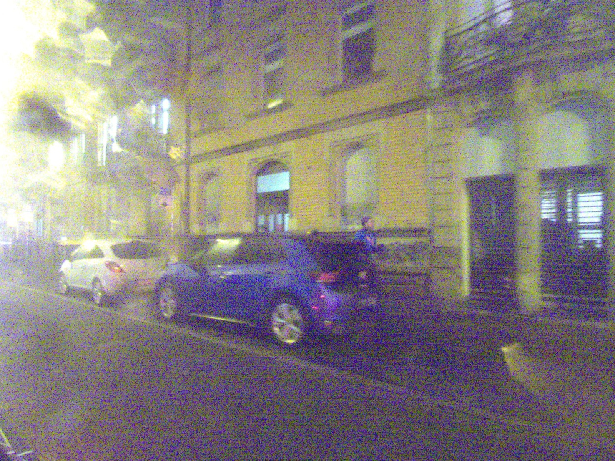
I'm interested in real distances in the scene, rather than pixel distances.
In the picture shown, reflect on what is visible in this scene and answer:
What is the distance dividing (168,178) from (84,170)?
6975 millimetres

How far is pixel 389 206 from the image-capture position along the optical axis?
834 cm

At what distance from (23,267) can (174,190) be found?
14.6 m

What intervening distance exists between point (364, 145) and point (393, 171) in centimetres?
110

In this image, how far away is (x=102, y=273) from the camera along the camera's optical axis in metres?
8.18

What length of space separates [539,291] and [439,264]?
5.53 ft

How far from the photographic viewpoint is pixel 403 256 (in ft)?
26.5

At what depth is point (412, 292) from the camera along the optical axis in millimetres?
7912

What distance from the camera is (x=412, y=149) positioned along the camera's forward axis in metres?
8.02

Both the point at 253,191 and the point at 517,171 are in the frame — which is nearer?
the point at 517,171

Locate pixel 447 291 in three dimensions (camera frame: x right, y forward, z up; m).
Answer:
(2.65, 7.35, -1.11)

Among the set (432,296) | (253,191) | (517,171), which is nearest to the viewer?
(517,171)

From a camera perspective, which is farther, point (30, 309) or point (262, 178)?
point (262, 178)

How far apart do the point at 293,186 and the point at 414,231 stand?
18.2 ft

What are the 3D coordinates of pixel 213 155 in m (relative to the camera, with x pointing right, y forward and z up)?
(-3.02, 12.27, 2.35)

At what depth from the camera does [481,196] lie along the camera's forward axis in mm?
7772

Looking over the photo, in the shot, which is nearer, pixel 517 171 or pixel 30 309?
pixel 517 171

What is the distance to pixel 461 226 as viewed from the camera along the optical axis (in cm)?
738

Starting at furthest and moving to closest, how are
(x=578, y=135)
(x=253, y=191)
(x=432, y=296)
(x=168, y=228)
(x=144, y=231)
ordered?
1. (x=144, y=231)
2. (x=168, y=228)
3. (x=253, y=191)
4. (x=432, y=296)
5. (x=578, y=135)

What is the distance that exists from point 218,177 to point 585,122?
9.74m

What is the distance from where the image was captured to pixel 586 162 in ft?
20.8

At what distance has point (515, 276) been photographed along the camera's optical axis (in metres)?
7.40

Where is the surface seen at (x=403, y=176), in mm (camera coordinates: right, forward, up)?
(2022, 8153, 1101)
